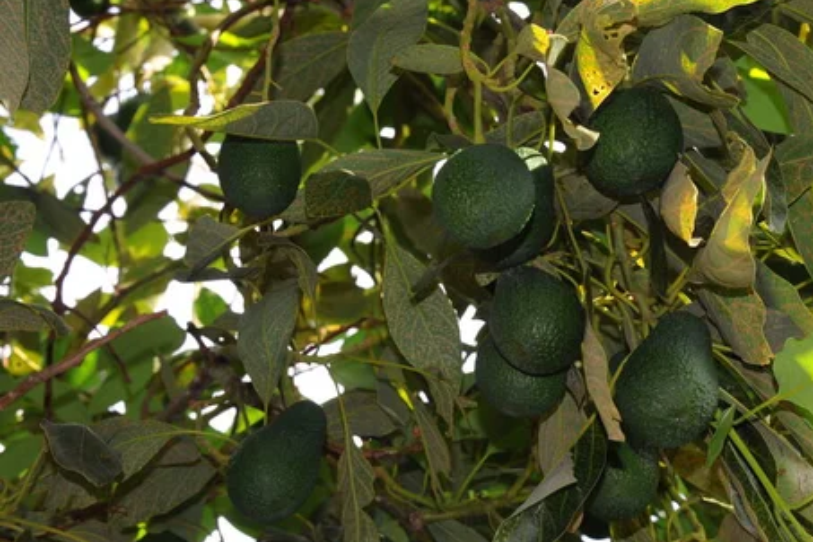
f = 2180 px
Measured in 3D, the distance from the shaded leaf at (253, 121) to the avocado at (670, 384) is 0.34 m.
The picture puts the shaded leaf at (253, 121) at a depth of 1.51 m.
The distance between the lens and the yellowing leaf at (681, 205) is 1.42 m.
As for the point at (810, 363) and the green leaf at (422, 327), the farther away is the green leaf at (422, 327).
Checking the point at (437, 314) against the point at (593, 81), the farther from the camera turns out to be the point at (437, 314).
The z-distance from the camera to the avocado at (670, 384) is 1.47 m.
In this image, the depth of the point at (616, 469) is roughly 1.61 m.
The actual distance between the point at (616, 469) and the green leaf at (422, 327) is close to 0.20 m.
